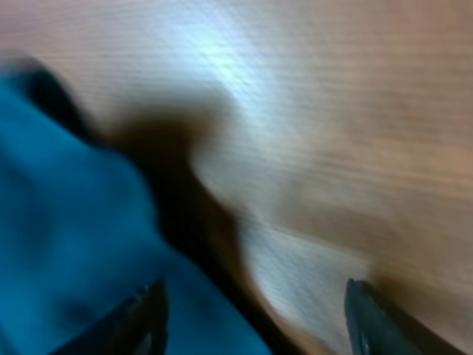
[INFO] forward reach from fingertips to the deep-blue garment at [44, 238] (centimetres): 4.7
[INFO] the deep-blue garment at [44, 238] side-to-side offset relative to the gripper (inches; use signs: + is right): -3.9
